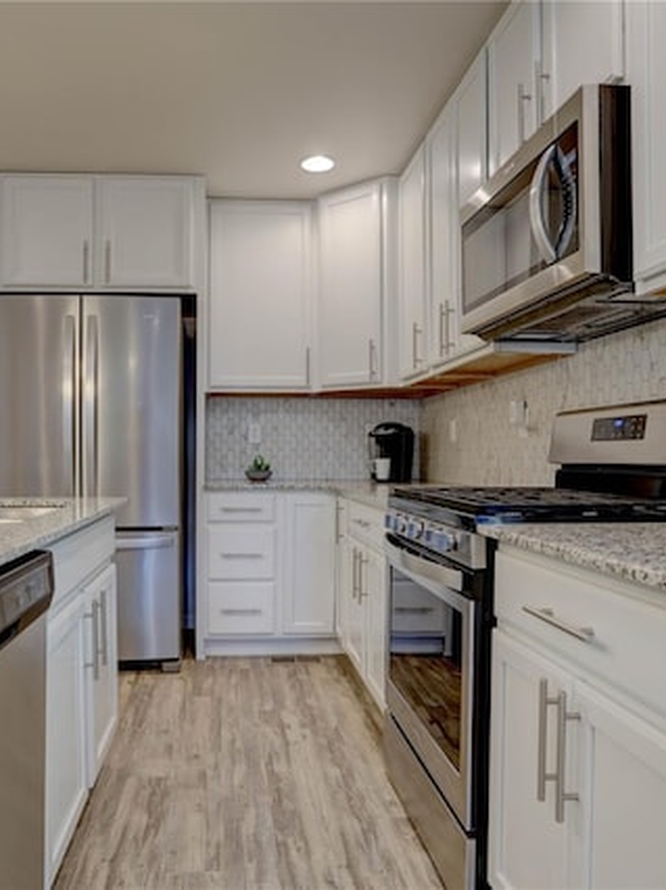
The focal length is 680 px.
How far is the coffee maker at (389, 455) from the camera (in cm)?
373.2
